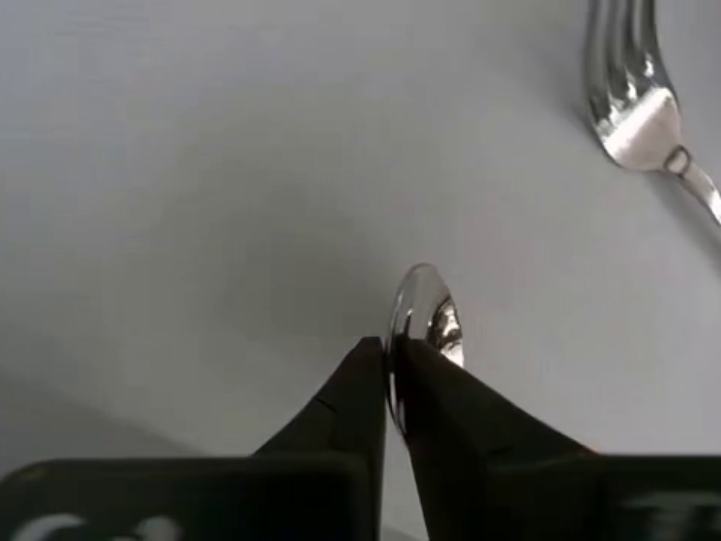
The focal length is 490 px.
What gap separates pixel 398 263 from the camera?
124 millimetres

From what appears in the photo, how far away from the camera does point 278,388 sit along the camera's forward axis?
123mm

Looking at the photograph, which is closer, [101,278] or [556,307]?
[101,278]

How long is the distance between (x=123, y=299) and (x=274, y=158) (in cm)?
4.5

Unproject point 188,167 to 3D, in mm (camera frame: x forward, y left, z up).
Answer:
(102, 36, 22)

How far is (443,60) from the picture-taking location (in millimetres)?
113

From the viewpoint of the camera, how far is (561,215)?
0.134m

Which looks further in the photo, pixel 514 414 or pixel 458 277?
pixel 458 277

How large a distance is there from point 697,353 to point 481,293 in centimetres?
9.1

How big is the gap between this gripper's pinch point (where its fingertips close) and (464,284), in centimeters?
3.4

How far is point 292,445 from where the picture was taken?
0.060 meters

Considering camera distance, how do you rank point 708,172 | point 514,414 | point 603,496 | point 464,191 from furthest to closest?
point 708,172
point 464,191
point 514,414
point 603,496

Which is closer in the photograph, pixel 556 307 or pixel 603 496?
pixel 603 496

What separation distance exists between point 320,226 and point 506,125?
53 mm

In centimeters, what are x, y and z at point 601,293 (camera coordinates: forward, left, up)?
(14.6, -7.2, -0.7)

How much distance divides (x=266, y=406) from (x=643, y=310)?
119 millimetres

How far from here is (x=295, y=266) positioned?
0.115 m

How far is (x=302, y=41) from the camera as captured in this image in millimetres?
102

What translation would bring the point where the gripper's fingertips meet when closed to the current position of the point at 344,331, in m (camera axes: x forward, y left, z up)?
(0.014, 0.011, 0.005)

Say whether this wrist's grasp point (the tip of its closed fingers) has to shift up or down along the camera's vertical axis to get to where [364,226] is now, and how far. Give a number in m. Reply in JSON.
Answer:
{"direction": "up", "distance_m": 0.031}

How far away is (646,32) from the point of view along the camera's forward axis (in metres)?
0.126

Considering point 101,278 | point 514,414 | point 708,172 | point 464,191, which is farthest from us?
point 708,172

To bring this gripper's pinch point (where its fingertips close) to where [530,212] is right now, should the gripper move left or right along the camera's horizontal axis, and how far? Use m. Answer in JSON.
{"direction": "right", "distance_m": 0.038}

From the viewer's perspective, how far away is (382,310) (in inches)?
4.95

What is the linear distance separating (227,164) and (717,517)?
97 millimetres

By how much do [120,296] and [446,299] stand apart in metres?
0.079

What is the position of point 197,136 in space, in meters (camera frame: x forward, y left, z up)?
(0.101, 0.034, 0.028)
